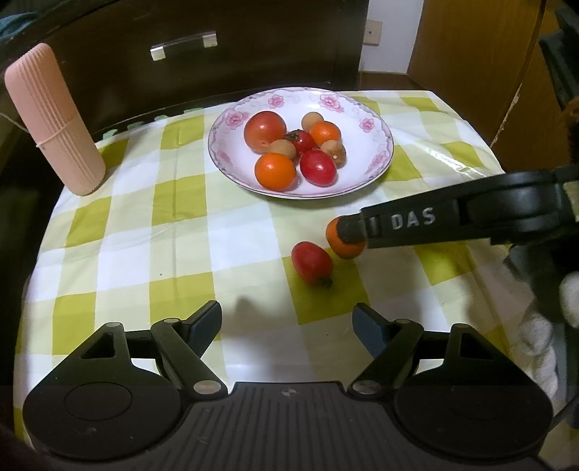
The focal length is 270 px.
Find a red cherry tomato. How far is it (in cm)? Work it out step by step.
Location: (311, 263)
Edge pixels: (311, 285), (313, 243)
Span in pixels = sqrt((313 - 311)**2 + (285 - 243)**2) = 42 px
Physical span ~ 3.1 cm
Distance from the camera = focal length * physical span / span in pixels = 270 * 3.1 / 42 = 19.9 cm
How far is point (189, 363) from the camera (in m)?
0.07
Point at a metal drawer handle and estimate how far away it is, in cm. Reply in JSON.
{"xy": [183, 45], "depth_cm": 26.8}
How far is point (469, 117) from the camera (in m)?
0.60
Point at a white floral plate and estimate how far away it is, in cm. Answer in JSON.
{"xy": [366, 152], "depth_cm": 26.3}
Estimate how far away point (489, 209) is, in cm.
6.8
